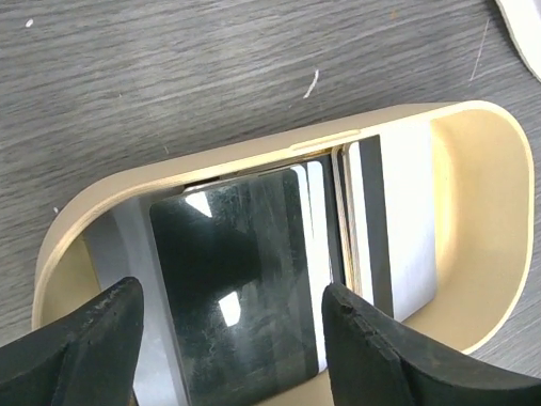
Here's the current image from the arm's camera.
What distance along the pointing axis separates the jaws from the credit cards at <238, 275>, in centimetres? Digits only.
1.0
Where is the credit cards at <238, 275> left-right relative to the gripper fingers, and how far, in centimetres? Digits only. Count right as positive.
+0.3
